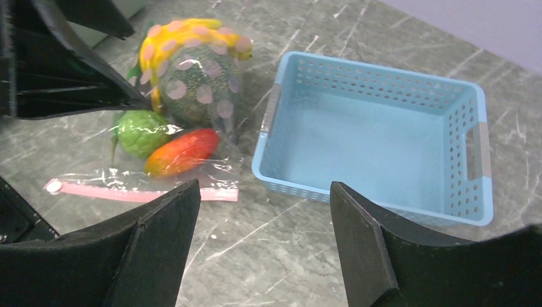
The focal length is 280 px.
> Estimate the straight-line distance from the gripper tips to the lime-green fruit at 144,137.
0.295 m
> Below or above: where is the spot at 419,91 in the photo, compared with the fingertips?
above
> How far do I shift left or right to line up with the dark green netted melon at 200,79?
left: 0.096 m
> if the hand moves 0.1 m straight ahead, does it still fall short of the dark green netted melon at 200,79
yep
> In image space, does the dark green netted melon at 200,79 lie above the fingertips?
yep
